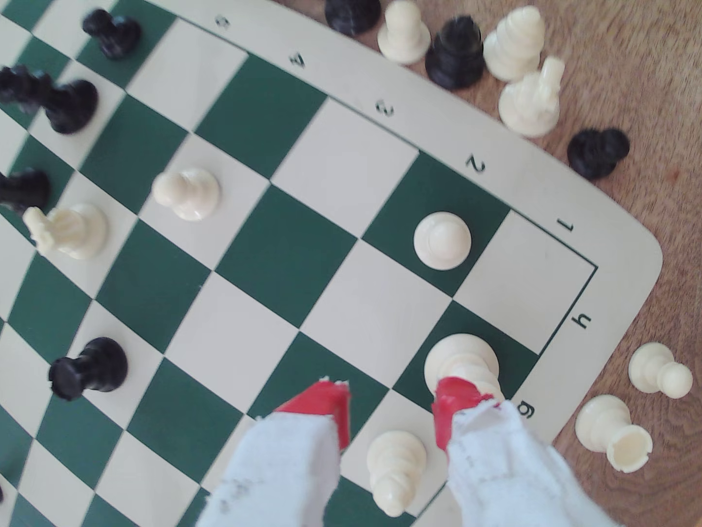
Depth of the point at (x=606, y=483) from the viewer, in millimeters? 195 millimeters
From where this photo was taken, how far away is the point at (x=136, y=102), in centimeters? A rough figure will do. 21 centimeters
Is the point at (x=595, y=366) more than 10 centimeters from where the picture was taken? Yes
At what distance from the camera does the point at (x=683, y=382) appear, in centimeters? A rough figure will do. 16 centimeters
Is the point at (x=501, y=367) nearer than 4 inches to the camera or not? No
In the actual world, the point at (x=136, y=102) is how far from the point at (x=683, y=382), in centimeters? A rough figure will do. 22 centimeters
